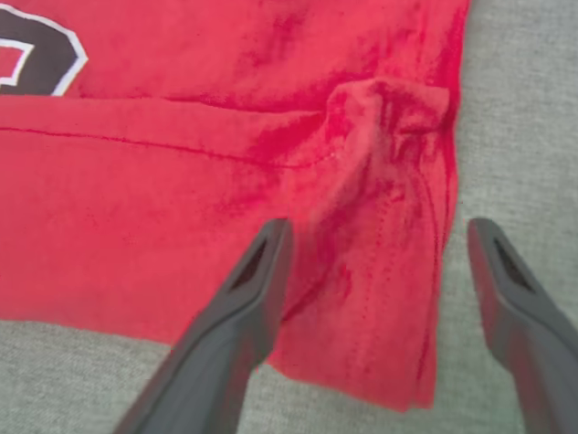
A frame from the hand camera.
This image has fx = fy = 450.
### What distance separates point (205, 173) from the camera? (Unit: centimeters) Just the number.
14.9

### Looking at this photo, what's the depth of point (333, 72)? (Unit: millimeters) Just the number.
145

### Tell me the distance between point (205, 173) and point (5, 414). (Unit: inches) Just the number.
3.9

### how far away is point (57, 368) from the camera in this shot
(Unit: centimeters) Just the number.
15.4

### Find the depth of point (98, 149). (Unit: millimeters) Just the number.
161

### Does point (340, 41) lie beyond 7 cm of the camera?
yes

